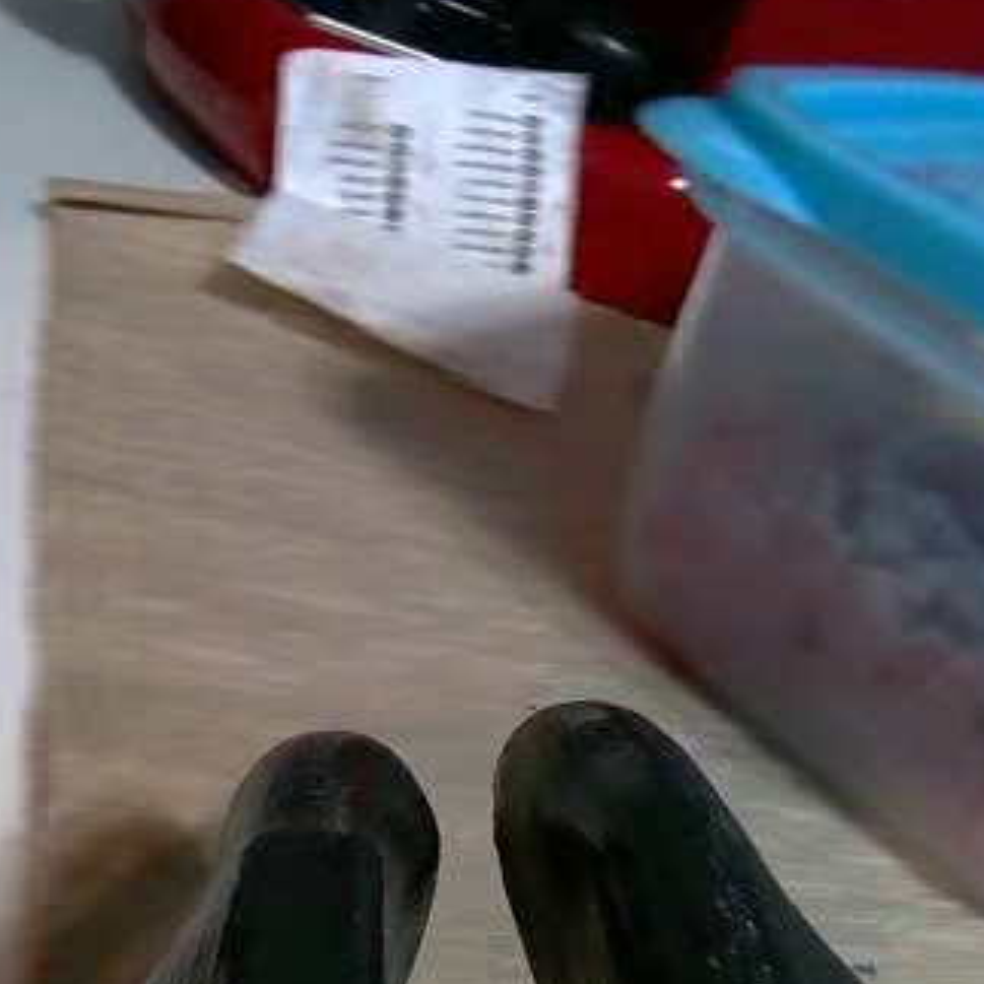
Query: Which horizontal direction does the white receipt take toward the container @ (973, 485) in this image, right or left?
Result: right
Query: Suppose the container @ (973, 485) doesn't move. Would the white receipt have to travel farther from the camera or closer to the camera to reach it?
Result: closer
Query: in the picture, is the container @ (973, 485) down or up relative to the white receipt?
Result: down
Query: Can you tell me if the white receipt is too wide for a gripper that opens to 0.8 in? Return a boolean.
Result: true
